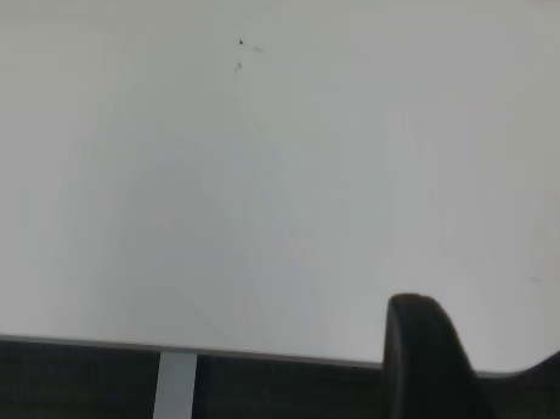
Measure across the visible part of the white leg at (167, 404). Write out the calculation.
True size ~ 5.8 cm
Edges: (155, 403), (191, 407)
Size in the image = sqrt((191 - 155)**2 + (407 - 403)**2) = 36 px
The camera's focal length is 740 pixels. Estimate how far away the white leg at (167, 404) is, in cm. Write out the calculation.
Distance from the camera = focal length * true size / size in the image = 740 * 5.8 / 36 = 119.2 cm
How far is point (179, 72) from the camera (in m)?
0.55
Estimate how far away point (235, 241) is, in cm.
49.3
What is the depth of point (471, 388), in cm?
9.4
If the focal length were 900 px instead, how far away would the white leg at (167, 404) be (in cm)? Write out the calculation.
Distance from the camera = focal length * true size / size in the image = 900 * 5.8 / 36 = 145.0 cm
